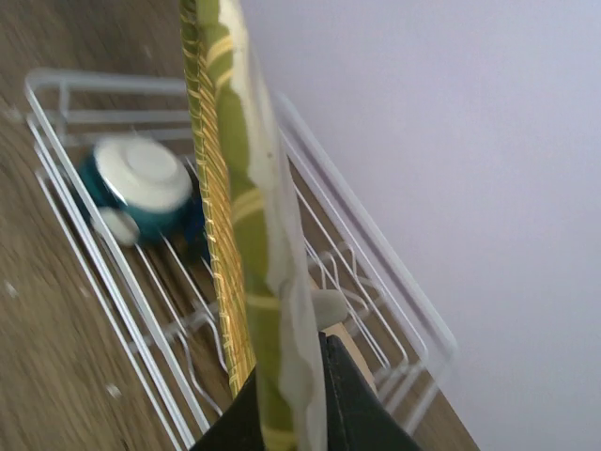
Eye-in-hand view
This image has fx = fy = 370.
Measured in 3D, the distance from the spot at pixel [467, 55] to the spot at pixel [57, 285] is 0.495 m.
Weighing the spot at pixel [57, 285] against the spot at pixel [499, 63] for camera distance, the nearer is the spot at pixel [57, 285].
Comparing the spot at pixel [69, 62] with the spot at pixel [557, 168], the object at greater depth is the spot at pixel [69, 62].
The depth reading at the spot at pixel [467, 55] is 0.430 m.
